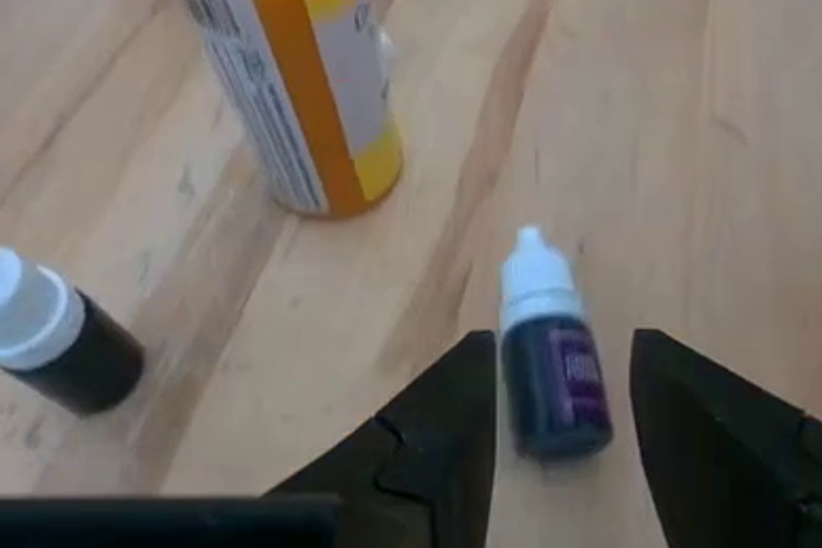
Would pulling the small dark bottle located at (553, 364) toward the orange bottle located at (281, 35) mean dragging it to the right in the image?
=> no
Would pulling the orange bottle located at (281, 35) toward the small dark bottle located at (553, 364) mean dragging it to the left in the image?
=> no
